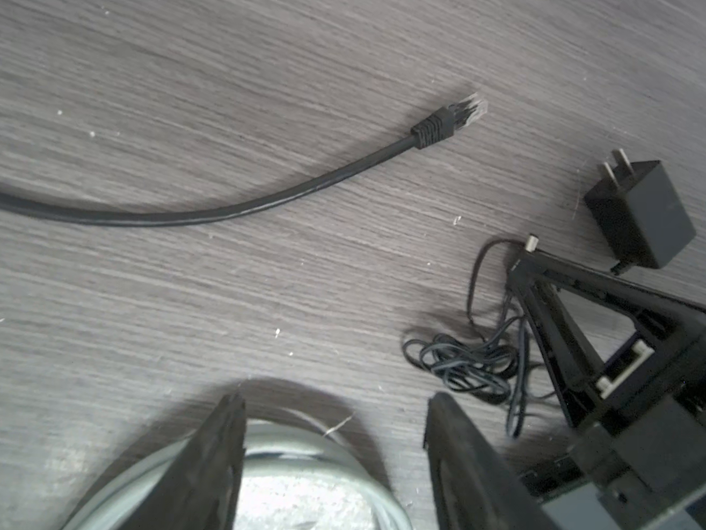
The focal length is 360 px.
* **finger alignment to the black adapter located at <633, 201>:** 17 centimeters to the right, then 0 centimeters up
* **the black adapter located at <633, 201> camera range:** 20 centimeters
